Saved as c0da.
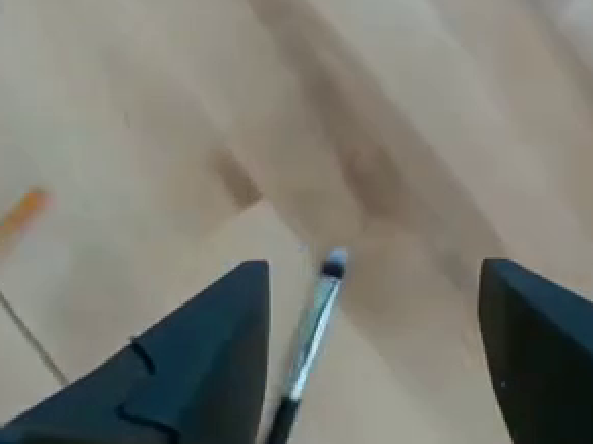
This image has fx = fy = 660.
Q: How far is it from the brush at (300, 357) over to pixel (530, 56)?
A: 0.135 meters
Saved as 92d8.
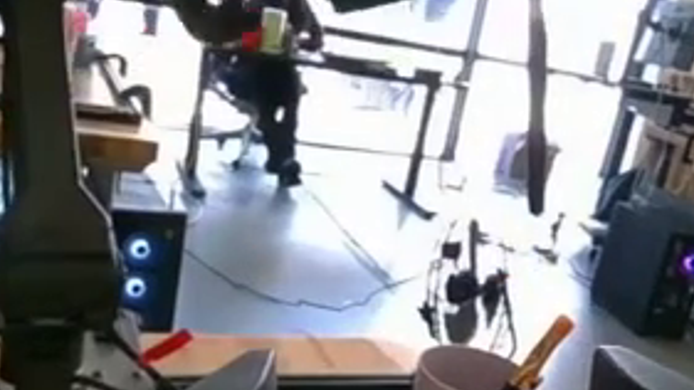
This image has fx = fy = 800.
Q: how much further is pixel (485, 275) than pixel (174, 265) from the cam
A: 0.387 meters
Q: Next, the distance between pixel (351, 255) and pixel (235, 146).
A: 1.441 meters
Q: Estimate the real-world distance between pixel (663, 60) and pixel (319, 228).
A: 1.966 meters
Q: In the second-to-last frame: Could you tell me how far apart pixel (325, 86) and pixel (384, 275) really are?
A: 0.068 meters
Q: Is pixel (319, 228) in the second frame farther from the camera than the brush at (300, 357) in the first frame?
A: yes
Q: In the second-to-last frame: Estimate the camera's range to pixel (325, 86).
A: 0.225 meters
